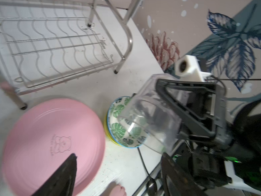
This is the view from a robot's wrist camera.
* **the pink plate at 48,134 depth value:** 26.0 cm
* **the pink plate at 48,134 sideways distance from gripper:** Left by 15.9 cm
